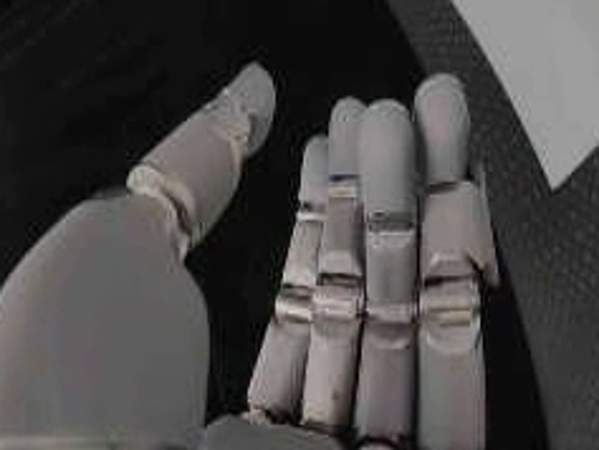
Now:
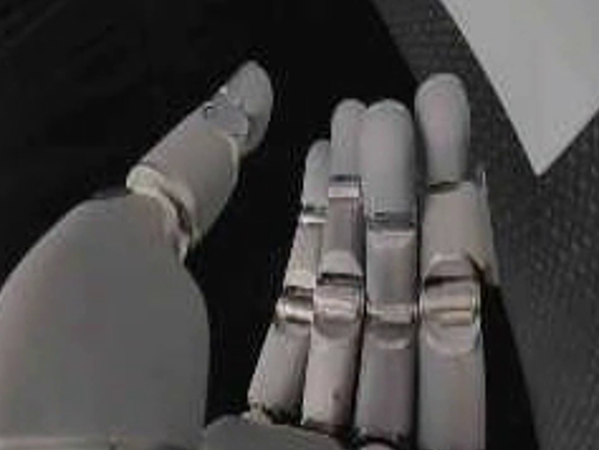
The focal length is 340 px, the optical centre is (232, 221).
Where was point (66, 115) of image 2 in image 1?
[82, 115]
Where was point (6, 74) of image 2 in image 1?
[21, 74]
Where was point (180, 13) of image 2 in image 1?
[196, 16]
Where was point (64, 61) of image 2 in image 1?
[80, 62]
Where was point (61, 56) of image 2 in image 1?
[77, 57]
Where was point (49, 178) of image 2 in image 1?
[65, 177]
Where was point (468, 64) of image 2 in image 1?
[486, 76]
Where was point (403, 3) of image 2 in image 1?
[422, 14]
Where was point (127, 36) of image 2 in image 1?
[143, 38]
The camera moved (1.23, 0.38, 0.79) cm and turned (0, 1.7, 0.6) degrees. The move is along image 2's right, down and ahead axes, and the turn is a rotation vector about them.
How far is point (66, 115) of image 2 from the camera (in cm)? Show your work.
Same point in image 1: (82, 115)
Lens distortion: too large to triangulate
Depth ~ 94.3 cm
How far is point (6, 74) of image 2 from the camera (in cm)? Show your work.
Same point in image 1: (21, 74)
Lens distortion: too large to triangulate
Depth ~ 109.7 cm
